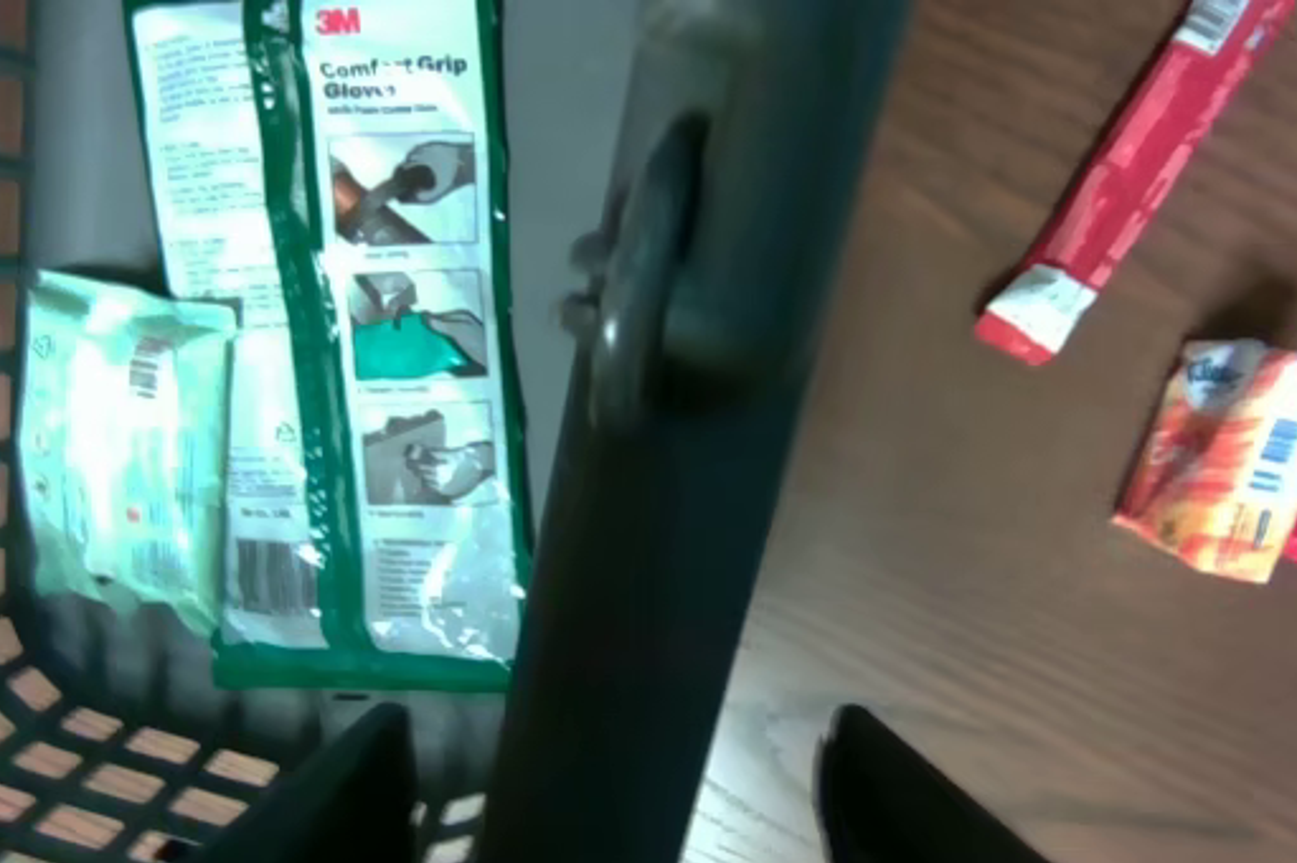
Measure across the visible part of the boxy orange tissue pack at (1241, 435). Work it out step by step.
True span ≈ 7.3 cm
Edge pixels: (1182, 558), (1283, 350)
Span in pixels = √((1283 - 1182)² + (558 - 350)²) = 231 px
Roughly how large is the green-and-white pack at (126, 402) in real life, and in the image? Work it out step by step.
True span ≈ 12.9 cm
Edge pixels: (115, 608), (132, 291)
Span in pixels = √((132 - 115)² + (608 - 291)²) = 317 px
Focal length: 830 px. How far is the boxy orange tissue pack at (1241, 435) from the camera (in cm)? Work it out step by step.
Depth = focal length × true span / span in pixels = 830 × 7.3 / 231 = 26.2 cm
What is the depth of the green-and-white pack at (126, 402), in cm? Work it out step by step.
Depth = focal length × true span / span in pixels = 830 × 12.9 / 317 = 33.8 cm
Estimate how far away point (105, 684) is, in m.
0.36
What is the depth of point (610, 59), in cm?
29.6
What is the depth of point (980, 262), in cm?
30.7
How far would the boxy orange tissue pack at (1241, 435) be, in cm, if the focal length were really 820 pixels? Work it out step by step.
Depth = focal length × true span / span in pixels = 820 × 7.3 / 231 = 25.9 cm
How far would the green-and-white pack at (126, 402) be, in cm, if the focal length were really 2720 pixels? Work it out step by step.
Depth = focal length × true span / span in pixels = 2720 × 12.9 / 317 = 110.7 cm
